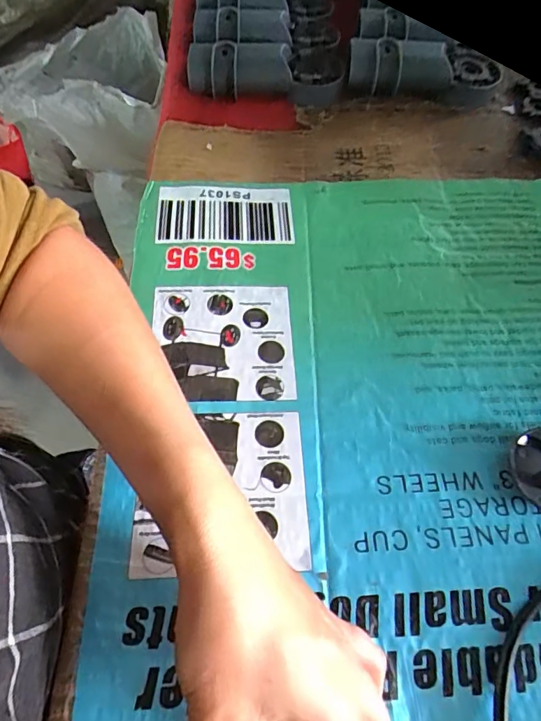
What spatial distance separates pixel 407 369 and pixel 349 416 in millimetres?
59

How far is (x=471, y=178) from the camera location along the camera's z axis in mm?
441

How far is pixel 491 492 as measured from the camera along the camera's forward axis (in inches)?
11.24

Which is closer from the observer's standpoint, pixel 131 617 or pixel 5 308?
pixel 5 308

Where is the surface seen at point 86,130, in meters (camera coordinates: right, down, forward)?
(-0.358, -0.446, 0.875)

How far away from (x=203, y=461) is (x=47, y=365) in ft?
0.31

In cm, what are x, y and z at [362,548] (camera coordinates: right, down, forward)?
(5.5, 11.2, 27.0)

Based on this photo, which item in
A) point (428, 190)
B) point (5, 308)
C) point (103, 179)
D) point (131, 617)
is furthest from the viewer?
point (103, 179)

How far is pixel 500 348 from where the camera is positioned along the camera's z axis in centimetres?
33.9

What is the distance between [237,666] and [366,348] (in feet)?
0.74

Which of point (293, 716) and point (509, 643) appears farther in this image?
point (509, 643)

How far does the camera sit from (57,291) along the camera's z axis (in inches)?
8.43

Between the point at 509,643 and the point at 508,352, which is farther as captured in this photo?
the point at 508,352

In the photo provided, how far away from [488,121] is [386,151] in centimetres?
12.8

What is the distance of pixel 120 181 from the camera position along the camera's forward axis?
103.9 centimetres

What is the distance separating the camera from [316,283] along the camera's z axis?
14.50 inches

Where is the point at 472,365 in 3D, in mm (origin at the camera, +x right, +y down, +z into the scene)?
(148, 4, 331)

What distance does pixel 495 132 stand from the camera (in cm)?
46.7

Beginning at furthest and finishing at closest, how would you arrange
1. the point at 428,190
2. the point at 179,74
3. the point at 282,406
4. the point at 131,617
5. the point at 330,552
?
the point at 179,74
the point at 428,190
the point at 282,406
the point at 330,552
the point at 131,617

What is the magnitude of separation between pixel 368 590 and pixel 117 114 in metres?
0.91

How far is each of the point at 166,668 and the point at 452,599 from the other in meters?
0.16

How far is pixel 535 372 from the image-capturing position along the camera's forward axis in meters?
0.33

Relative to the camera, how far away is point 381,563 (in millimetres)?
266
